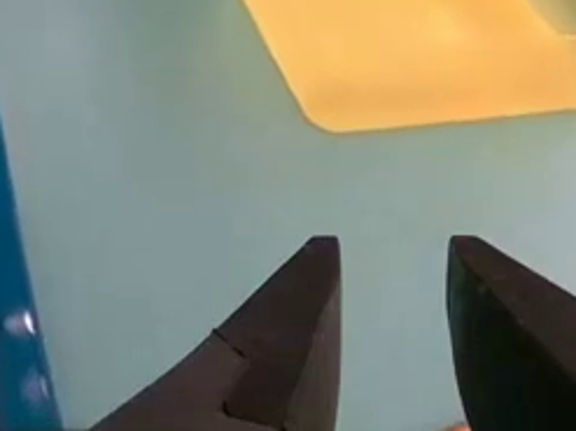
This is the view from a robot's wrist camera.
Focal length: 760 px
Q1. Please tell me the depth of pixel (418,315) as seen from the camera.
Options: 35.0 cm | 66.0 cm
A1. 35.0 cm

Q2. Distance, pixel (197,322) to pixel (234,161)?
Options: 9.7 cm | 20.4 cm | 4.6 cm
A2. 9.7 cm

Q3. Tell me the distance between the camera and pixel (197,322).
Options: 49.4 cm | 32.3 cm
A3. 32.3 cm

